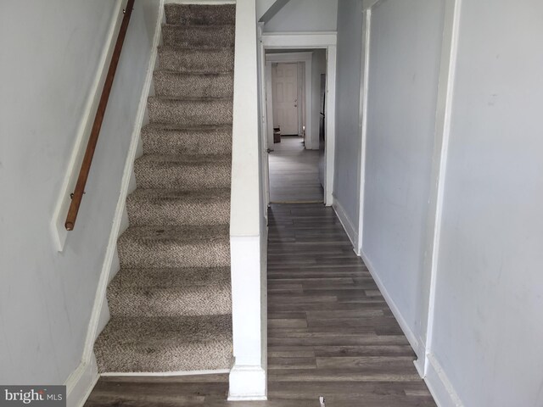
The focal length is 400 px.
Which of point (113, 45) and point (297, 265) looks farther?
point (297, 265)

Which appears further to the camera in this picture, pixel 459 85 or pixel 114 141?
pixel 114 141

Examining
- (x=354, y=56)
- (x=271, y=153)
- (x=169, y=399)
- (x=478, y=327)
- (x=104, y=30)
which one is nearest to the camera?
(x=478, y=327)

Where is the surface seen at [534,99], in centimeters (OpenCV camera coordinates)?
(79, -31, 120)

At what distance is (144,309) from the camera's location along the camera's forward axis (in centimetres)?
228

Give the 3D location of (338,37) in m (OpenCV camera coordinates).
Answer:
(0.78, -1.91, 4.57)

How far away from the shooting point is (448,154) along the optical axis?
5.83 feet

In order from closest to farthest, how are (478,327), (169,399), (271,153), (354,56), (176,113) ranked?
1. (478,327)
2. (169,399)
3. (176,113)
4. (354,56)
5. (271,153)

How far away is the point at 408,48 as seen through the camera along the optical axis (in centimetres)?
232

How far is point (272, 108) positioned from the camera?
448 inches

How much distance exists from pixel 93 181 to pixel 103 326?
0.80 metres

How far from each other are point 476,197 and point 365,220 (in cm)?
192

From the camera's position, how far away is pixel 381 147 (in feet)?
9.48

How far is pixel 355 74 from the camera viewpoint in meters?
3.73

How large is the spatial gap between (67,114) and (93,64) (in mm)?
451

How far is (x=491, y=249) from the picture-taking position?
144 centimetres

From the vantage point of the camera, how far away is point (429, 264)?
2000 millimetres

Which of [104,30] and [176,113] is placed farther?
[176,113]

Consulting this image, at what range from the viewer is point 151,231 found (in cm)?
254

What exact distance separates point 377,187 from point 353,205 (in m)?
0.95

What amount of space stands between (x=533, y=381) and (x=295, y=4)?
4.47 metres

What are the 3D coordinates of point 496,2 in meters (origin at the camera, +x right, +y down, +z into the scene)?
(0.79, -0.71, 1.39)

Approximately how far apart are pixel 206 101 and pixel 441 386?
8.23ft
